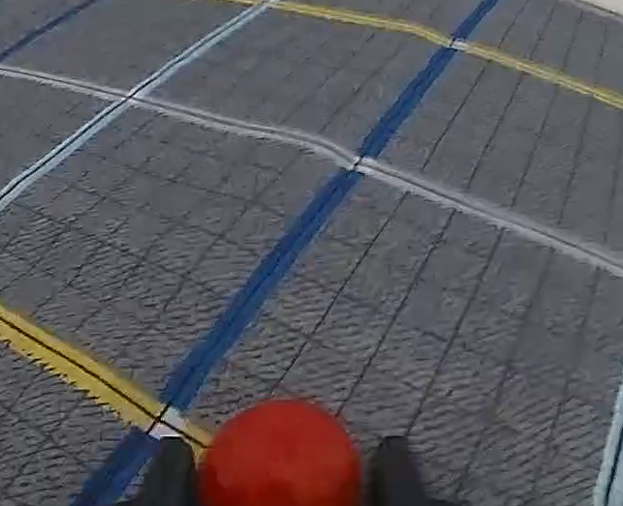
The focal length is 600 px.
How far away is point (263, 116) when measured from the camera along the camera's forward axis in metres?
0.221

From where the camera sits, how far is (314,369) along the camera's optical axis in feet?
0.474

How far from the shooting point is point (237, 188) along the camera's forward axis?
192 millimetres

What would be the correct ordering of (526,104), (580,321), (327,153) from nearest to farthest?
1. (580,321)
2. (327,153)
3. (526,104)

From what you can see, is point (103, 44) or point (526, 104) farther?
point (103, 44)

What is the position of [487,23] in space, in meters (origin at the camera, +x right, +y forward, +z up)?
(0.093, 0.288, 0.121)

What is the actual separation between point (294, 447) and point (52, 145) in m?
0.163

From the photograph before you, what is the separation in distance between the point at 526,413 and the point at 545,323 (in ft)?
0.099

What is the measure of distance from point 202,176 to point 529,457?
13.3 cm

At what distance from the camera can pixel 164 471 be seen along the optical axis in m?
0.101

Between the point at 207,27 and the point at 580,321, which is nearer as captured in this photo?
the point at 580,321

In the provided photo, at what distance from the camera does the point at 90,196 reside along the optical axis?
0.190m

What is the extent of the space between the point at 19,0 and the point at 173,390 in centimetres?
32.3

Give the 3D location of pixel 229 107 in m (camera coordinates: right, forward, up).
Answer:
(-0.031, 0.225, 0.057)

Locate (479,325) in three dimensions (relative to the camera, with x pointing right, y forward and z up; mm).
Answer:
(45, 154, -19)

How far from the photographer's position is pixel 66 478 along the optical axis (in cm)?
12.2

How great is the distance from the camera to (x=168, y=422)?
0.438 ft

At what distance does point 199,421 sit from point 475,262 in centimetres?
9.0

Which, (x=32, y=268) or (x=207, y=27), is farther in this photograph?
(x=207, y=27)

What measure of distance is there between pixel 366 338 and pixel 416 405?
2.3cm

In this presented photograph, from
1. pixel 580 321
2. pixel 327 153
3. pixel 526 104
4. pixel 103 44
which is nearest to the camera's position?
pixel 580 321

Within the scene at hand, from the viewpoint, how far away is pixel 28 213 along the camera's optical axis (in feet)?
0.608

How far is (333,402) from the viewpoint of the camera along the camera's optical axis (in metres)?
0.138
